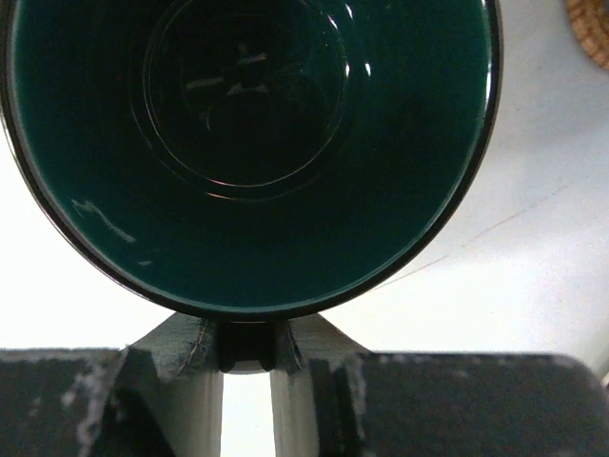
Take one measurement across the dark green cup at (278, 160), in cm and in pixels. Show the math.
Actual span ≈ 10.0 cm
Edges: (17, 160), (480, 160)
Span in pixels = 480 - 17 = 463 px
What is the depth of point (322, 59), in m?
0.144
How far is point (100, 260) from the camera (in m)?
0.090
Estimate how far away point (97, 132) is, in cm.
11.4
